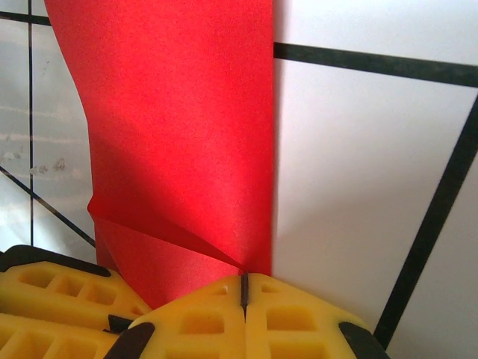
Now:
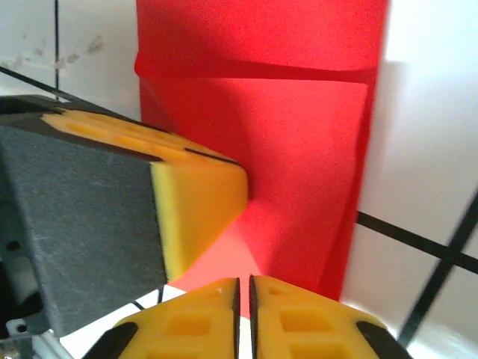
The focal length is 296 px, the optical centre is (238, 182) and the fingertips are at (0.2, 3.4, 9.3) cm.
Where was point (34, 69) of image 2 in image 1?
[14, 168]
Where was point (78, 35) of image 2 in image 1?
[47, 153]
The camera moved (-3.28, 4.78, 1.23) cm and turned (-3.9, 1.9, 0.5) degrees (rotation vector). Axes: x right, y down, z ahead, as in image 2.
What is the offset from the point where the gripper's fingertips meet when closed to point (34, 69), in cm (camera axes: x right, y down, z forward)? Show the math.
Match in image 1: (14, 168)
Lens distortion: small
With the camera's turn undone = (14, 168) rotated by (3.9, -1.9, -0.5) degrees = (-3, 149)
Shift in y = 149 - 69 = 80 px
Pixels from centre = 149 - 182 = -33 px
Depth = (focal length * move down - pixels from centre * move ahead) / shift = (296 * 4.78 - (-33) * 1.23) / 80 = (1414.88 - (-40.59)) / 80 = 1455.47 / 80 = 18.2 cm
Right of the camera: about -12.7 cm
Down from the camera: about -7.0 cm
Offset = (right, down, depth) - fingertips = (-12.7, -7.0, 18.2) - (0.2, 3.4, 9.3) = (-12.9, -10.4, 8.9) cm
Between the fingers? no
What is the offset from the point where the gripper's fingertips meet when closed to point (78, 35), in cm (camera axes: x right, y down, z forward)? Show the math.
Match in image 1: (47, 153)
Lens distortion: small
With the camera's turn undone = (47, 153) rotated by (3.9, -1.9, -0.5) degrees = (31, 133)
Shift in y = 133 - 35 = 98 px
Pixels from centre = 133 - 182 = -49 px
Depth = (focal length * move down - pixels from centre * move ahead) / shift = (296 * 4.78 - (-49) * 1.23) / 98 = (1414.88 - (-60.27)) / 98 = 1475.15 / 98 = 15.1 cm
Right of the camera: about -8.4 cm
Down from the camera: about -7.5 cm
Offset = (right, down, depth) - fingertips = (-8.4, -7.5, 15.1) - (0.2, 3.4, 9.3) = (-8.6, -10.9, 5.8) cm
Between the fingers? no
